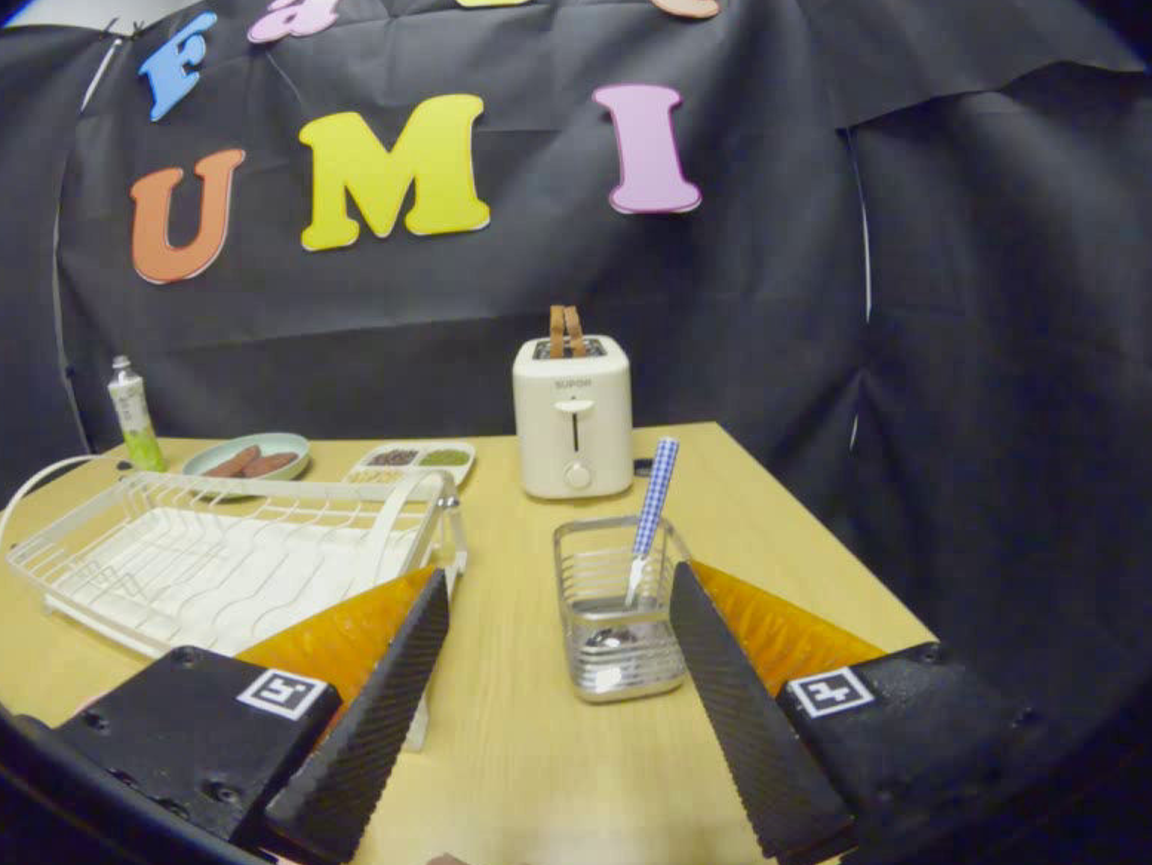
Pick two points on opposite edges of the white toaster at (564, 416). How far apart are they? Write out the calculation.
Physical size: about 12.3 cm
Endpoints: (515, 419), (631, 414)
Size in the image = sqrt((631 - 515)^2 + (419 - 414)^2) = 116 px
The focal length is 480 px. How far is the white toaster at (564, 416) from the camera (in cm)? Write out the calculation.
Distance from the camera = focal length * physical size / size in the image = 480 * 12.3 / 116 = 50.9 cm
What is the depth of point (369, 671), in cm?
8.0
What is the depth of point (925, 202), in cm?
56.5
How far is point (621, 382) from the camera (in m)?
0.502
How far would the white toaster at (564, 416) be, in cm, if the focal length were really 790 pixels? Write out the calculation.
Distance from the camera = focal length * physical size / size in the image = 790 * 12.3 / 116 = 83.8 cm
